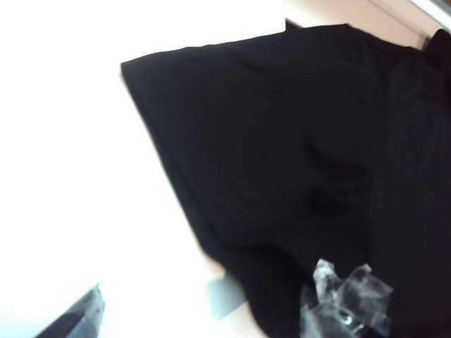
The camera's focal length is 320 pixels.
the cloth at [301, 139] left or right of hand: right
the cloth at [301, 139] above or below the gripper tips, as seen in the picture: above
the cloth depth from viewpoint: 7.9in
